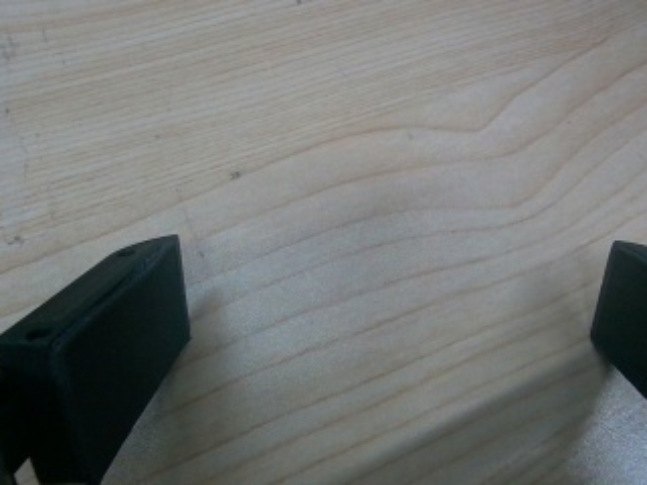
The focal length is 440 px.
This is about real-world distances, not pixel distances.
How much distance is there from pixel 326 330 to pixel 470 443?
0.04 m

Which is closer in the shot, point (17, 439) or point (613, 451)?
point (17, 439)

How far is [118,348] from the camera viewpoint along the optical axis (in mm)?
69

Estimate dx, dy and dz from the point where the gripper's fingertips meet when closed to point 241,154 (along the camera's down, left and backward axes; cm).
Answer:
(-3.1, 3.8, -0.7)

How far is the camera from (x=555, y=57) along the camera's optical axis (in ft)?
0.43

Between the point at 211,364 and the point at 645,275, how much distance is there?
0.281ft

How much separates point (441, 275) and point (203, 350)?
0.06 m

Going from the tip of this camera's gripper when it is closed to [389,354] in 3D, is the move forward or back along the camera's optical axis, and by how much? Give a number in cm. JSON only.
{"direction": "back", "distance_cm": 1.8}

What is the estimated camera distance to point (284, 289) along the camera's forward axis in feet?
0.34

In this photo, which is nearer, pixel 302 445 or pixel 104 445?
pixel 104 445

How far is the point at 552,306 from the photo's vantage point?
9.8cm

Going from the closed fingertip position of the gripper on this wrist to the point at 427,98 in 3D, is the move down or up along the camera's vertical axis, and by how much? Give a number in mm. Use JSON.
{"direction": "up", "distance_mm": 50}

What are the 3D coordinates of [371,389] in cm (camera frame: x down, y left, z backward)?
(3.1, -1.0, -9.2)

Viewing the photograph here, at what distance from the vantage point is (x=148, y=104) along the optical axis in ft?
0.42

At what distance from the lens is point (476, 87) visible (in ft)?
0.42

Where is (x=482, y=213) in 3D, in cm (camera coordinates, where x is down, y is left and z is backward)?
(-0.7, -4.0, -10.9)

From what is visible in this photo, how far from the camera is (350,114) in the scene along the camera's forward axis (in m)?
0.12

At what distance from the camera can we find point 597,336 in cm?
9.2

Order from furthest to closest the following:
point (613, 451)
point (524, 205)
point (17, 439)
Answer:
point (524, 205), point (613, 451), point (17, 439)

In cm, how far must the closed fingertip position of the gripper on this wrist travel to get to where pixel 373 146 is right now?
3.4

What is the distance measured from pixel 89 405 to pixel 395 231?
0.07 metres

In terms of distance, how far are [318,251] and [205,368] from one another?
3.6 cm

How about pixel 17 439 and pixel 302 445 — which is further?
pixel 302 445

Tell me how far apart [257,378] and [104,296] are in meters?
0.04

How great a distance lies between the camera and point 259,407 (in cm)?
9.2

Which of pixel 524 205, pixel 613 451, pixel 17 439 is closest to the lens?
pixel 17 439

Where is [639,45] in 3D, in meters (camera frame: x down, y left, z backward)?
(-0.062, -0.100, -0.132)
